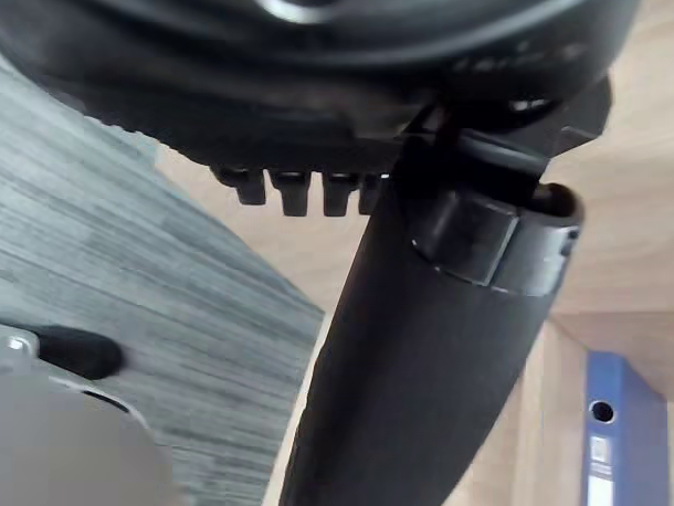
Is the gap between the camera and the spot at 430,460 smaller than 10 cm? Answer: yes
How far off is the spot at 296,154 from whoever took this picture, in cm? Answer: 7.6 cm
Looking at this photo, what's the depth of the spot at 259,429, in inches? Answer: 24.4 in
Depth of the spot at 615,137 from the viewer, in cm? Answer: 21.4 cm
